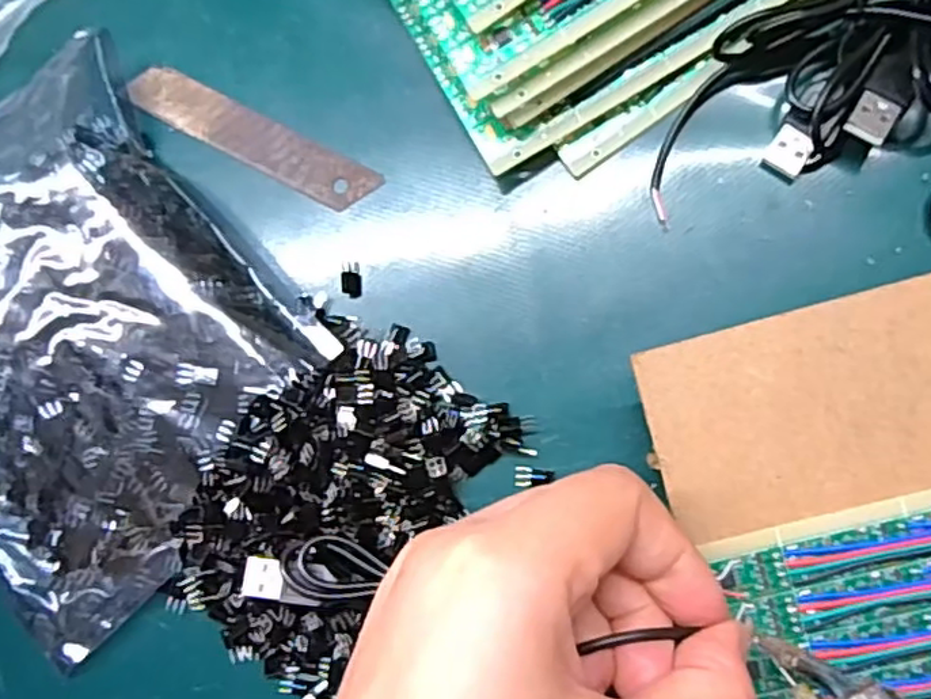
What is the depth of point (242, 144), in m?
0.269
